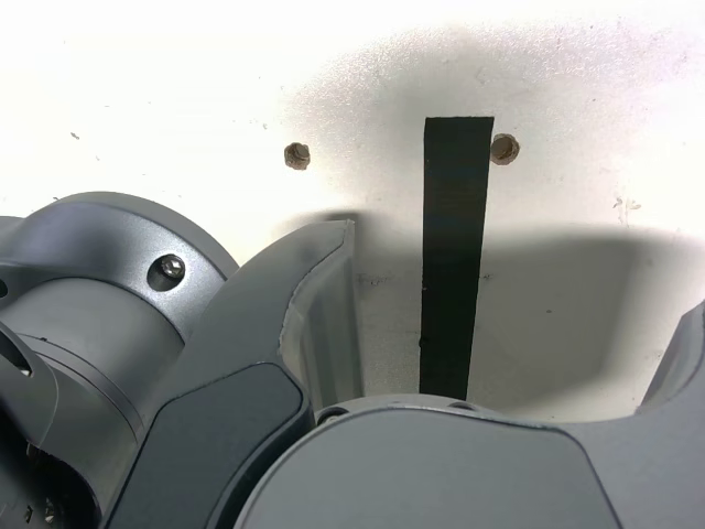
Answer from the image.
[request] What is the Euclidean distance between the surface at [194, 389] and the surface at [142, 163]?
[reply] Around 105 mm
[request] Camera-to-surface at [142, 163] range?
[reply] Around 148 mm
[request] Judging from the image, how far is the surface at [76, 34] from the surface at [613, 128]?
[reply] Around 162 mm
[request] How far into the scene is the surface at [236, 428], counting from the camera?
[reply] Around 66 mm
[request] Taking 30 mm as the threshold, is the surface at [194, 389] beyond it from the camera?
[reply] Yep
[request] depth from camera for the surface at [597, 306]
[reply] Around 153 mm
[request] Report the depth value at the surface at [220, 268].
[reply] Around 158 mm
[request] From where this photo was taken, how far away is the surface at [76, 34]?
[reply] Around 130 mm
